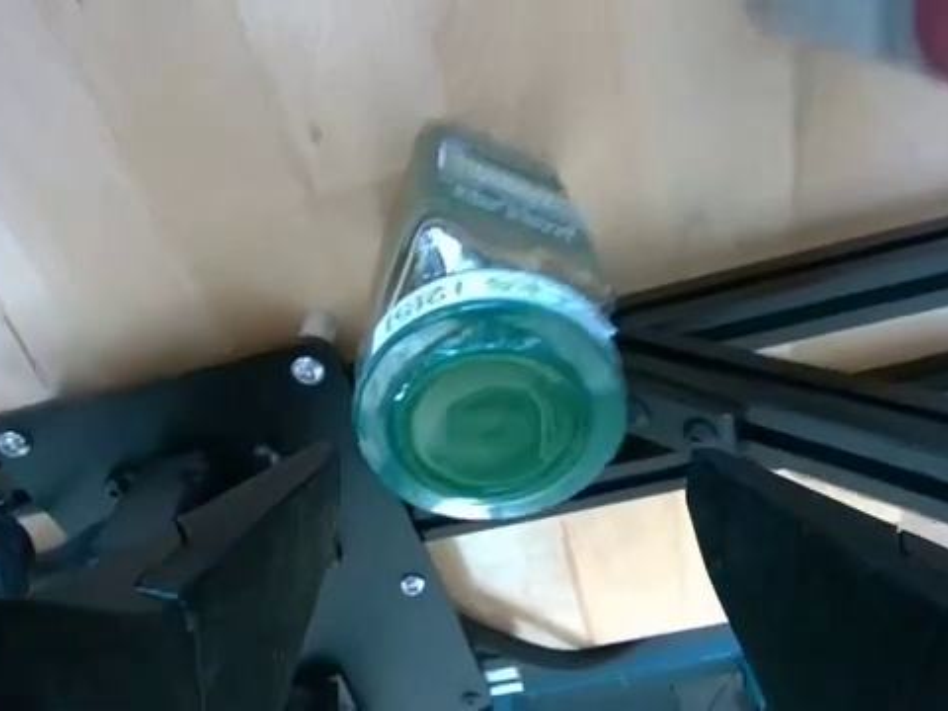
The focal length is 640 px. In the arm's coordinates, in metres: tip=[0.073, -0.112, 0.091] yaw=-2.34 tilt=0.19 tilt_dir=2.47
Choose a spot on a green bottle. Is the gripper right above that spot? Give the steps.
Green bottle: at (492, 388)
Where the gripper would land: (508, 458)
Offset right in the image ~ -0.002 m
Offset up in the image ~ 0.013 m
Image right, in the arm's axes = (cos(yaw), sin(yaw)) = (cos(-2.34), sin(-2.34)) = (-0.696, -0.718)
Image up, in the arm's axes = (-sin(yaw), cos(yaw)) = (0.718, -0.696)
Move = offset right * image right + offset up * image up = -0.002 * (-0.696, -0.718) + 0.013 * (0.718, -0.696) = (0.011, -0.008) m
Target = tip + move = (0.073, -0.112) + (0.011, -0.008) = (0.084, -0.120) m
Distance to move = sqrt(0.011**2 + (-0.008)**2) = 0.014 m
Lined up (within 0.02 m)? 0.014 < 0.02, so yes
